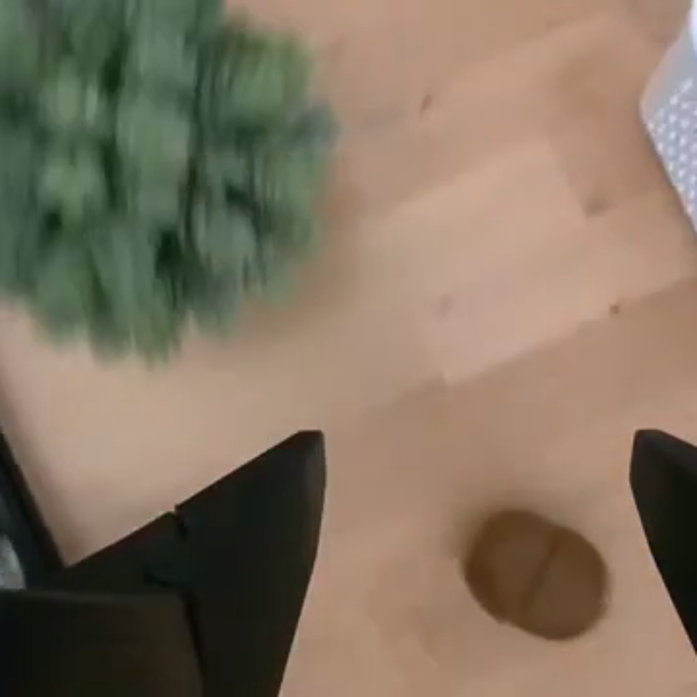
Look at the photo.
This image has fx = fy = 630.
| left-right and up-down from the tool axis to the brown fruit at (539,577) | Right 2 inches, down 6 inches. |
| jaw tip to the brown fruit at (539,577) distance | 9 inches. |
